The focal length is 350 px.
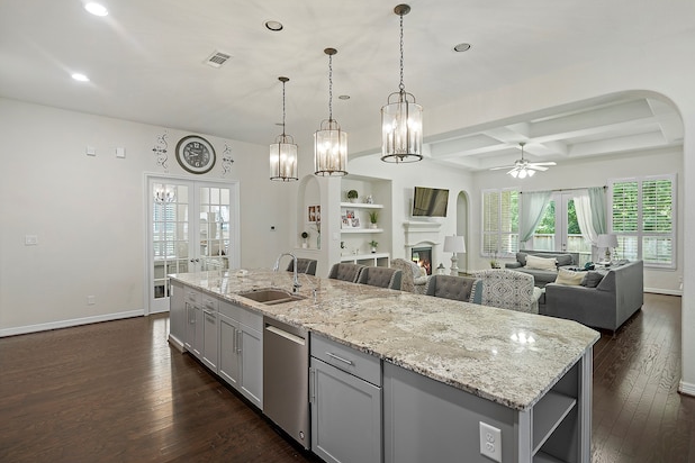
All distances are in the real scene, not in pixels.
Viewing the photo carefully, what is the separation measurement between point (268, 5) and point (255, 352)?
244 cm

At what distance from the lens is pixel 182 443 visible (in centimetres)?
221

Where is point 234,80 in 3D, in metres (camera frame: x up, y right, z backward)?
(1.59, -1.19, -3.67)

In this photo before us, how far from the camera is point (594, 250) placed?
295 inches

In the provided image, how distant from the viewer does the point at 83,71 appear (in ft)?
11.4

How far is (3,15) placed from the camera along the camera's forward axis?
255 cm

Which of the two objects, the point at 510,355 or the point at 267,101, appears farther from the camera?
the point at 267,101

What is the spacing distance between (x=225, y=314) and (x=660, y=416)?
330 centimetres

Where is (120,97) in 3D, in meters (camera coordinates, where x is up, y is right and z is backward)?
(1.60, -2.69, -4.15)

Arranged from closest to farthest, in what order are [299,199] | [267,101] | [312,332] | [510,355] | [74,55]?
1. [510,355]
2. [312,332]
3. [74,55]
4. [267,101]
5. [299,199]

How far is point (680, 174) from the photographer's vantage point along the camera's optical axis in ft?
21.4

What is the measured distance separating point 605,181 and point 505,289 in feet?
16.9

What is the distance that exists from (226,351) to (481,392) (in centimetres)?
223

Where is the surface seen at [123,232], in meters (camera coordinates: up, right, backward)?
(-0.01, -3.24, -5.07)

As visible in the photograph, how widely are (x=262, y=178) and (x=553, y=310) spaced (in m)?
5.19

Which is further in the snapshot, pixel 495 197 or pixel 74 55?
pixel 495 197

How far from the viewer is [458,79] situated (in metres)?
3.62

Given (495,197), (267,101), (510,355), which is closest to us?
(510,355)

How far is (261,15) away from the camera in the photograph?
2.55 meters

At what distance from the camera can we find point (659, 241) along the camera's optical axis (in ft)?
22.1

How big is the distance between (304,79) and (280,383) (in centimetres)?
295

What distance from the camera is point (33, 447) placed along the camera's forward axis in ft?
7.18

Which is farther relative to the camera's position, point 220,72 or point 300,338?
point 220,72
